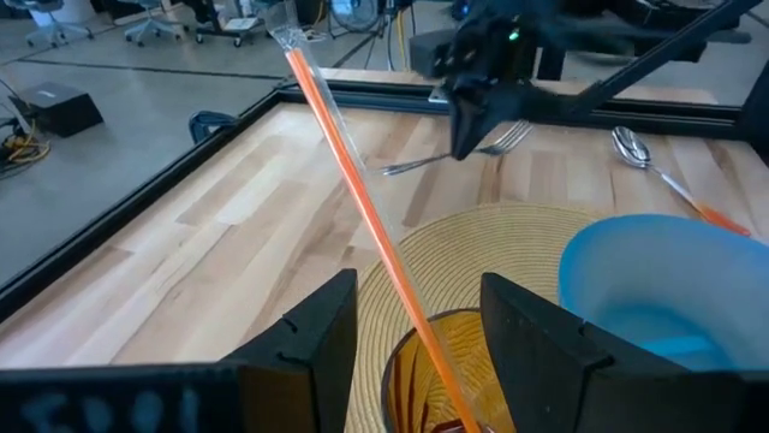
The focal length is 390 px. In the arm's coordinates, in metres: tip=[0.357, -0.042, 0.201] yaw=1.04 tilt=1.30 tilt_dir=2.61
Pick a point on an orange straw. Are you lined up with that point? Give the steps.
Orange straw: pixel (346, 159)
Going straight down, the gripper lands: below the image
Error right in the image ≈ -0.032 m
Error up in the image ≈ 0.105 m
Image right, in the arm's axes = (cos(yaw), sin(yaw)) = (cos(1.04), sin(1.04)) = (0.506, 0.862)
Image up, in the arm's axes = (-sin(yaw), cos(yaw)) = (-0.862, 0.506)
Move = error right × image right + error up × image up = -0.032 × (0.506, 0.862) + 0.105 × (-0.862, 0.506) = (-0.107, 0.026) m
Goal = tip + move = (0.357, -0.042) + (-0.107, 0.026) = (0.250, -0.016) m
Distance to move = √((-0.107)² + 0.026²) = 0.110 m
Lined up (within 0.02 m)? 0.110 ≥ 0.02, so no
